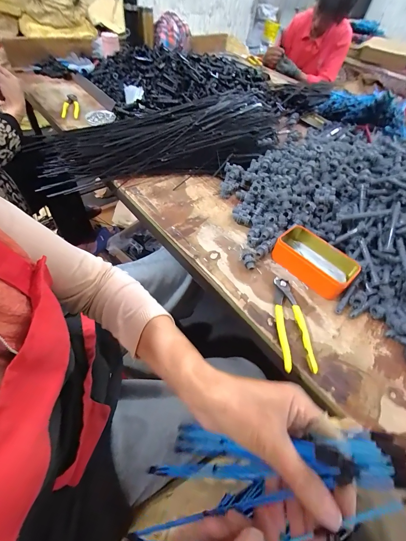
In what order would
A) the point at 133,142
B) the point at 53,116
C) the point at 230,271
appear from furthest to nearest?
1. the point at 53,116
2. the point at 133,142
3. the point at 230,271

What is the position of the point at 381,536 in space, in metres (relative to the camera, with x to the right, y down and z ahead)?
(0.219, 0.328, 0.308)

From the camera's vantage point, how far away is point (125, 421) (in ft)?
1.321

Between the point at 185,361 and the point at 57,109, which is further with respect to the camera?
the point at 57,109

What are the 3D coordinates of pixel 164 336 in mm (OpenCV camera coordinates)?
(-41, 70, 266)

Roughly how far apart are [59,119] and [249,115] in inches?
22.46

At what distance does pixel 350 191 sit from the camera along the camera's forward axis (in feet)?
1.727

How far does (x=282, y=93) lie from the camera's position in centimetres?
100.5

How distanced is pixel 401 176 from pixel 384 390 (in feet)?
1.320

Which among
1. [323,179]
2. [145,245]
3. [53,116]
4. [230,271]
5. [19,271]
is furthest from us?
[145,245]

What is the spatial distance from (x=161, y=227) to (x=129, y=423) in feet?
1.189

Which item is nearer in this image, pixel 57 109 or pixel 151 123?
pixel 151 123

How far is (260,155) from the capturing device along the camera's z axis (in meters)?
0.654

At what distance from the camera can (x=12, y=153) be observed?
2.238ft

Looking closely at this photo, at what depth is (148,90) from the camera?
0.854 metres

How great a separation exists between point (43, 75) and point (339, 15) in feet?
4.903

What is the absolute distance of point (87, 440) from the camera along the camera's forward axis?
1.239 ft

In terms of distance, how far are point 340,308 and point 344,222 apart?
0.190m

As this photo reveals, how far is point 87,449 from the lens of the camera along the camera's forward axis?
0.375 meters

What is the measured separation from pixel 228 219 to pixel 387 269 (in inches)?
12.79

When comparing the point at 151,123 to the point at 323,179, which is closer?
the point at 323,179

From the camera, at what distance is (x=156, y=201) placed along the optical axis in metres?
0.581

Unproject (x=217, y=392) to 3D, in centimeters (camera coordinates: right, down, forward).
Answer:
(1.2, 10.4, 21.4)
